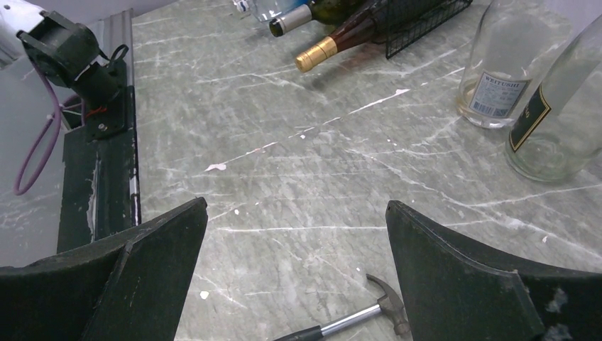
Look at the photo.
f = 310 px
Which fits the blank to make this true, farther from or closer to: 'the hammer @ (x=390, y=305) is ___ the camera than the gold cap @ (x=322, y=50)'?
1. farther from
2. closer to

2

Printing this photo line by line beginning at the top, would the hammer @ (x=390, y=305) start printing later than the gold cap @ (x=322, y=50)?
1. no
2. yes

2

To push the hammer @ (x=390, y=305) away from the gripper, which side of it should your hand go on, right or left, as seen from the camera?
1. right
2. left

2

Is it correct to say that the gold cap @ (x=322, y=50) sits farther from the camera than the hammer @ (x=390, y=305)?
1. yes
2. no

1

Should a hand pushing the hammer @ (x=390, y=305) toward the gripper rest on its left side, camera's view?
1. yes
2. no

2

